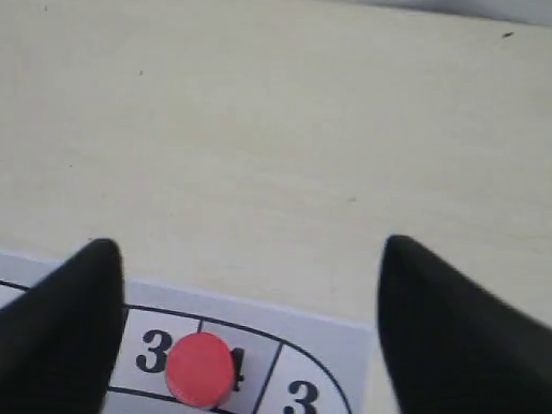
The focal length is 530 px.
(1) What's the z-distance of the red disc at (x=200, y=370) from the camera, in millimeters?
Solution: 255 millimeters.
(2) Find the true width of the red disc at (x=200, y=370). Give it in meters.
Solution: Approximately 0.033 meters.
